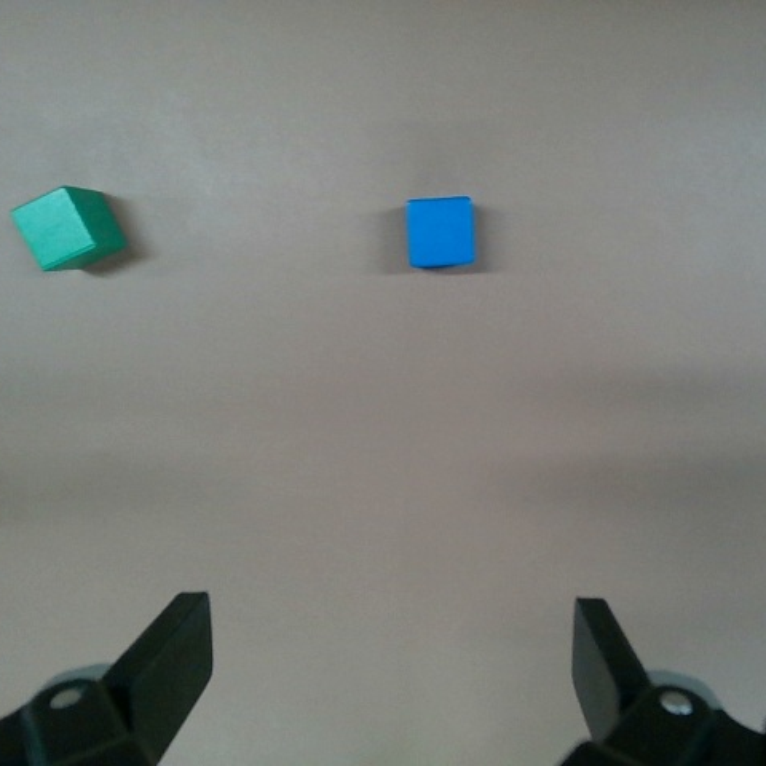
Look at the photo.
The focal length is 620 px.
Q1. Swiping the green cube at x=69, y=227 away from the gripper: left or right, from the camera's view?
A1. left

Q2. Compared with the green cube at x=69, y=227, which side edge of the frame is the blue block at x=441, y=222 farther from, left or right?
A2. left

